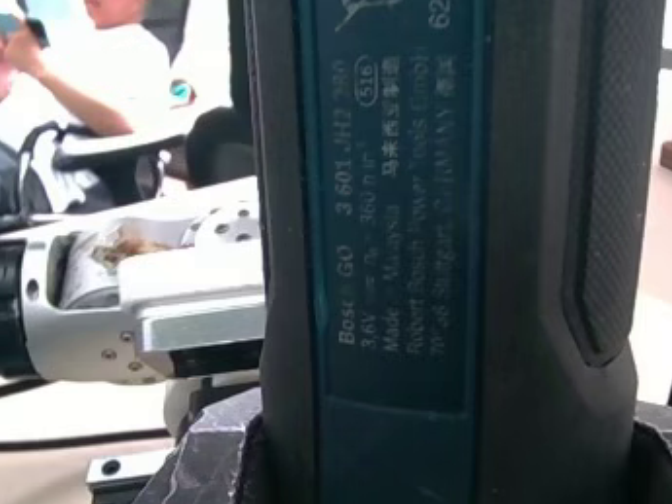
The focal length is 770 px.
Q1. Distance of the point at (466, 53) from the lens? Use inches.
A1. 2.3

Q2. I need to know which of the point at (28, 263) and the point at (339, 51) is farther from the camera.
A2. point at (28, 263)

Q3. Depth comparison between the point at (380, 308) and the point at (6, 468): which is farther?
A3. point at (6, 468)

Q4. Depth reading at the point at (277, 250)? Use inches.
A4. 2.7

Q5. i need the depth for the point at (628, 143)
Use inches.
A5. 2.5

